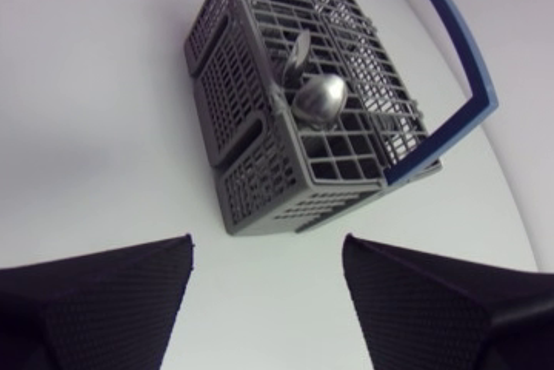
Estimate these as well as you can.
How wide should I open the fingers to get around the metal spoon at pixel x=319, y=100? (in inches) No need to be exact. 1
